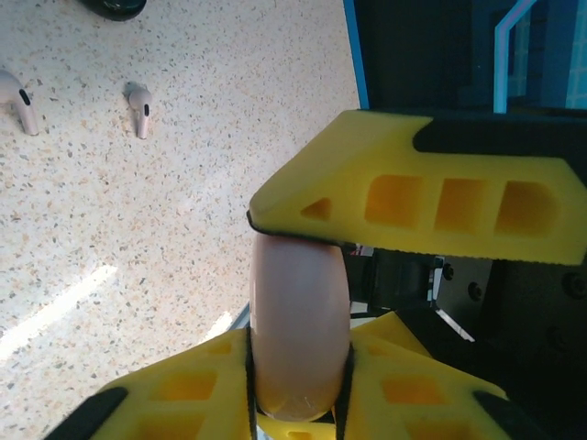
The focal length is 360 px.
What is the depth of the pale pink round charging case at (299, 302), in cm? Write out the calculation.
True size ≈ 3.7 cm
Endpoints: (299, 239), (299, 420)
Apparent size = 420 - 239 = 181 px
Depth = focal length · true size / apparent size = 360 · 3.7 / 181 = 7.4 cm
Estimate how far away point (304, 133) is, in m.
0.442
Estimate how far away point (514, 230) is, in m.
0.067
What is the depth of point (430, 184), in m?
0.065
